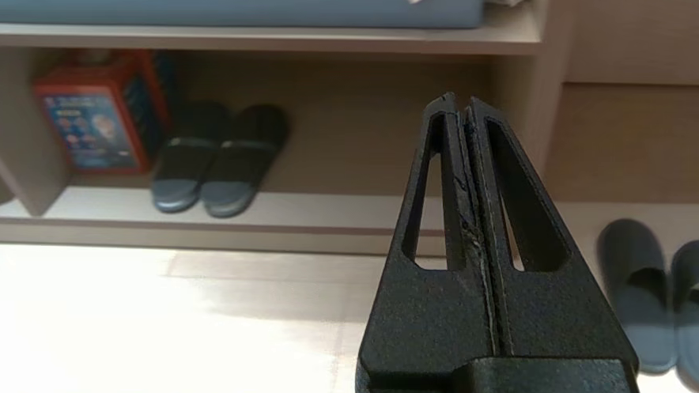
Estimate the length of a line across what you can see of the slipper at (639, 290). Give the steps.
Actual span ≈ 25.6 cm
Edges: (621, 220), (660, 372)
Span in the image = √((660 - 621)² + (372 - 220)²) = 157 px
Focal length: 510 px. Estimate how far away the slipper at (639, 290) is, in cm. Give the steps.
Distance = focal length · actual span / span in the image = 510 · 25.6 / 157 = 83.2 cm
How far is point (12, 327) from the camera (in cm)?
78.1
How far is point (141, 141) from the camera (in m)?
0.906
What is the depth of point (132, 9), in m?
0.628
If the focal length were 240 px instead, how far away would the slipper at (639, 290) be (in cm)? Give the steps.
Distance = focal length · actual span / span in the image = 240 · 25.6 / 157 = 39.1 cm
